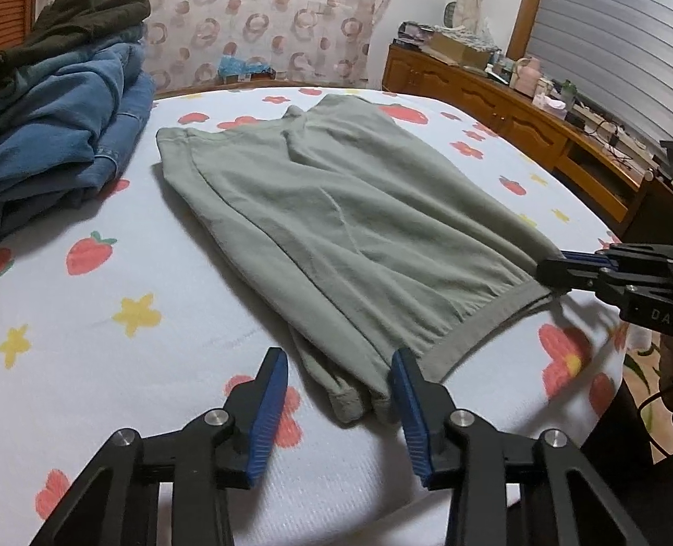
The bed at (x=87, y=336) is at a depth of 113 millimeters.
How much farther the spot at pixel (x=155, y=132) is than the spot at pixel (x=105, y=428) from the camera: 170 millimeters.
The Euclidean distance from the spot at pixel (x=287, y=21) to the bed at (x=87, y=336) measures 2117 millimeters.
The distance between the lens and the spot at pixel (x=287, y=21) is 1527 millimeters.
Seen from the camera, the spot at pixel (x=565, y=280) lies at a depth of 170 millimeters.
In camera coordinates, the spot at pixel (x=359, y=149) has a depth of 234 millimeters.
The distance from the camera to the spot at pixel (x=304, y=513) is 86 millimeters.
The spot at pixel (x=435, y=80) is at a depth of 1600 millimeters.
